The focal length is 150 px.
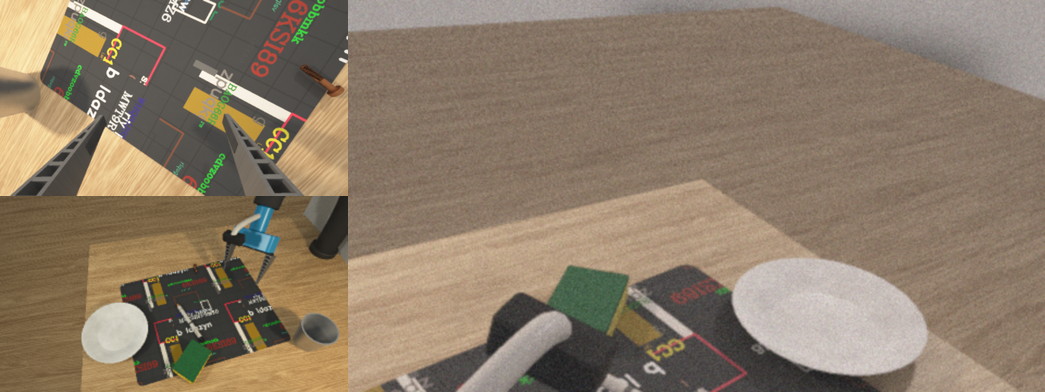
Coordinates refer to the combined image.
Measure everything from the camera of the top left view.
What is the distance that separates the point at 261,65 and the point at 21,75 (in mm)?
314

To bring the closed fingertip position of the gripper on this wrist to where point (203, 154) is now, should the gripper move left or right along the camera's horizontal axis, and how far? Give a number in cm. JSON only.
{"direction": "right", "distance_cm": 4.4}

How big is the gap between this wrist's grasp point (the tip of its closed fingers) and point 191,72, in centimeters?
7.2

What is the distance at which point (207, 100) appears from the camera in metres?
0.174

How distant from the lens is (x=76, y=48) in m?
0.212

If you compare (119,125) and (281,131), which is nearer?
(281,131)

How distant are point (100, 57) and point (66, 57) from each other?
0.186ft

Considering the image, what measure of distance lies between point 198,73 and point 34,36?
0.849 ft

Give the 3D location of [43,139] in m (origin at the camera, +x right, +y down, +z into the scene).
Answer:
(-0.202, 0.064, 0.231)

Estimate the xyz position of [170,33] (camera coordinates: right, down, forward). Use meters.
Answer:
(-0.005, -0.078, 0.182)

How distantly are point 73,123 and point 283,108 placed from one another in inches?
10.62

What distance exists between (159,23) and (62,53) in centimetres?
15.1

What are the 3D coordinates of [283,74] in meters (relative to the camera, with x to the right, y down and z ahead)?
(0.114, -0.025, 0.156)

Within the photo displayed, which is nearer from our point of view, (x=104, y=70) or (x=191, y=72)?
(x=191, y=72)

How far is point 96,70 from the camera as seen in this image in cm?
20.6

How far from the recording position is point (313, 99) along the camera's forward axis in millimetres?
150

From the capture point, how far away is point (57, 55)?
0.220 m

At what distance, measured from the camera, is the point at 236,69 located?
0.166m

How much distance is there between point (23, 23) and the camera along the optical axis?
235mm

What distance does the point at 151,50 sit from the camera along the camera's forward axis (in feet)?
0.615

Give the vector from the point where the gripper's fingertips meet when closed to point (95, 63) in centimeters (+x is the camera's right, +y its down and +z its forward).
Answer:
(-9.9, -6.7, 7.1)

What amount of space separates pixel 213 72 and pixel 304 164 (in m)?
0.134

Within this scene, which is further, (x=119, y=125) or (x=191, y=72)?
(x=119, y=125)

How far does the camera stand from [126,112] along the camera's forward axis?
0.647 feet
